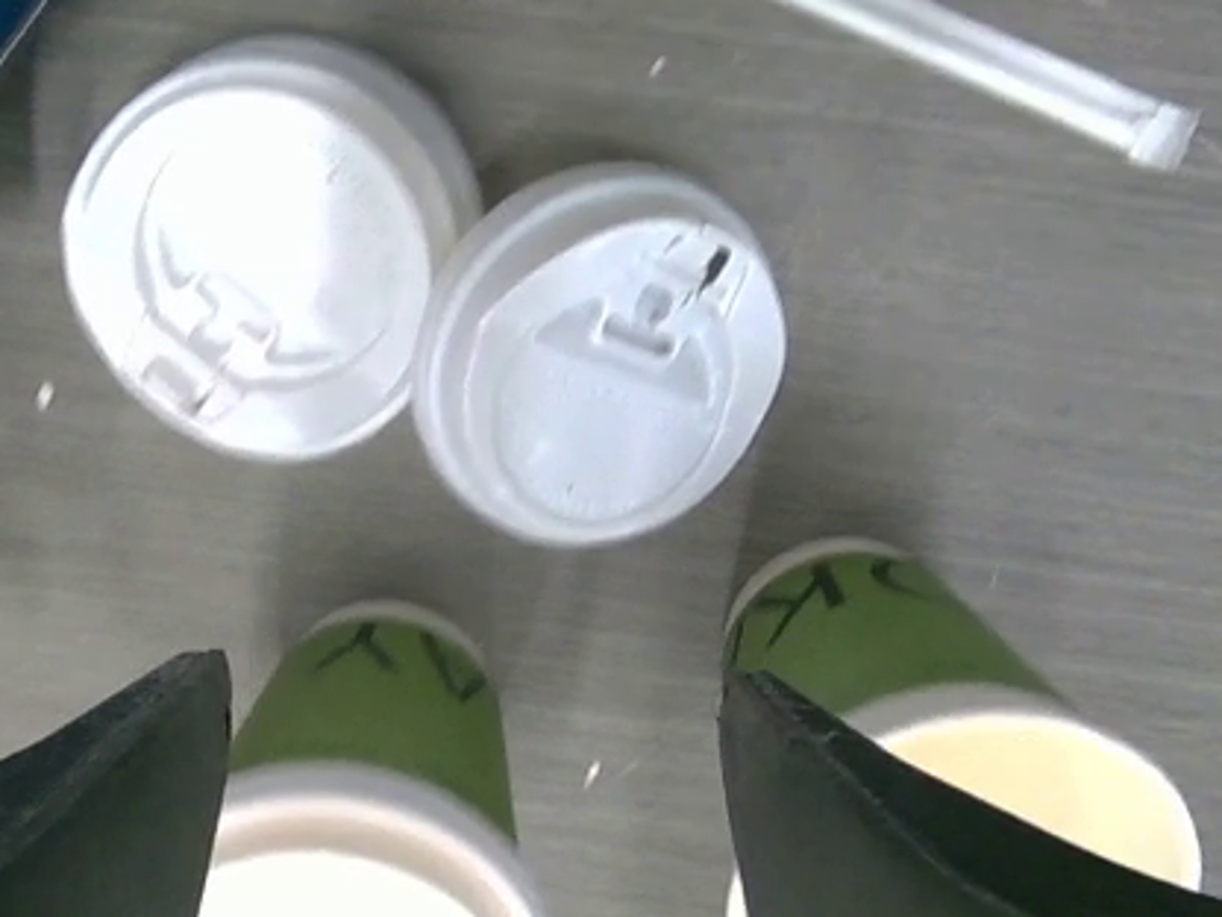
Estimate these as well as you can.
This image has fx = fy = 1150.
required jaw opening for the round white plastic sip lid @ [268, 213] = 7.9 cm
